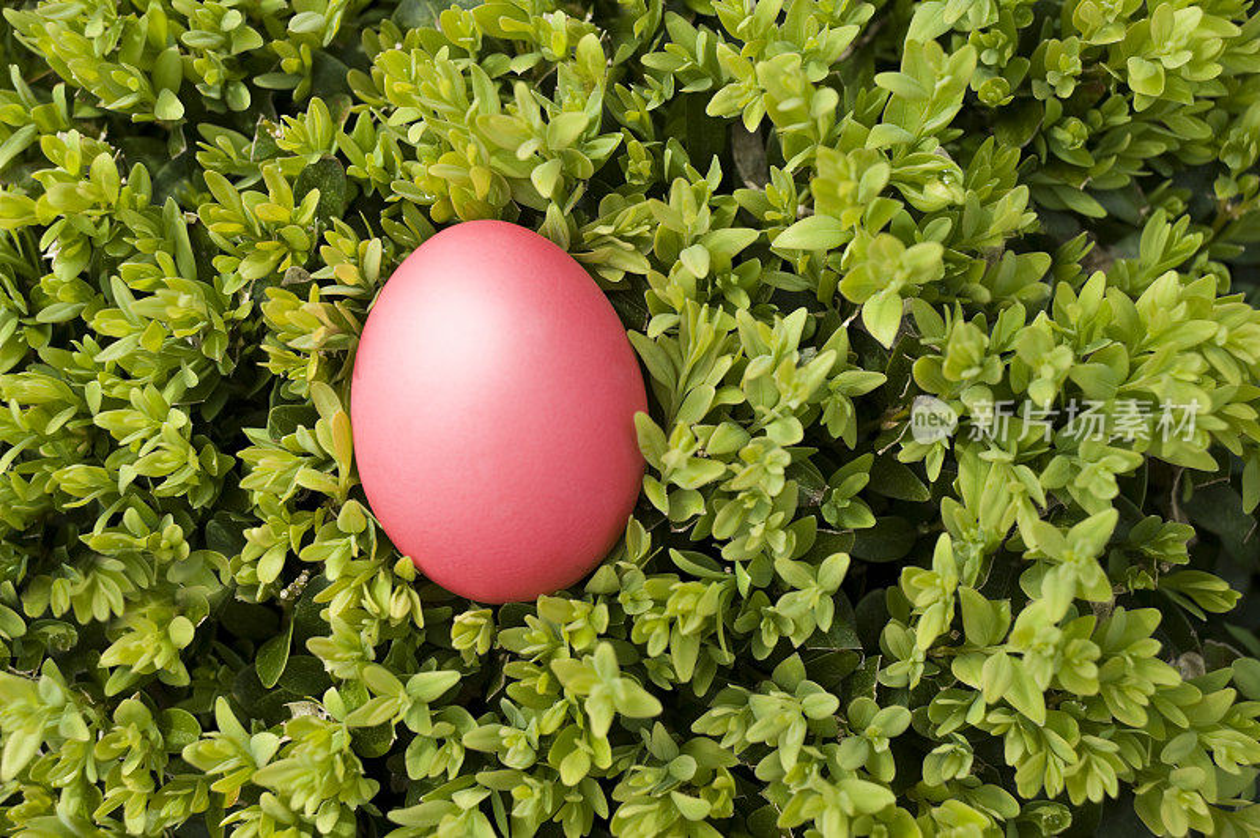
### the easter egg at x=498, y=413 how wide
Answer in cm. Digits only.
4.4

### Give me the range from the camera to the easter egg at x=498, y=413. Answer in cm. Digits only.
21.0

